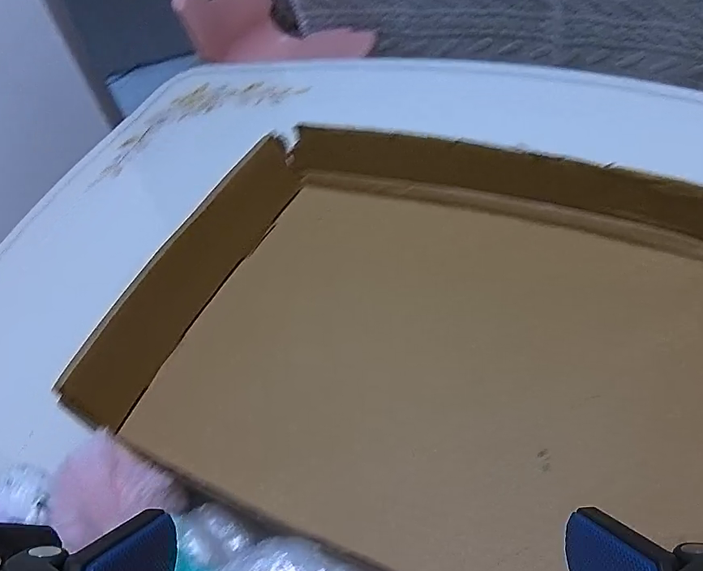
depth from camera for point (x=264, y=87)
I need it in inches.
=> 22.0 inches
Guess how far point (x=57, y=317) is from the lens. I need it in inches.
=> 15.9 inches
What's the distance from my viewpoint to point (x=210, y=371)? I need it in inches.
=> 12.6 inches
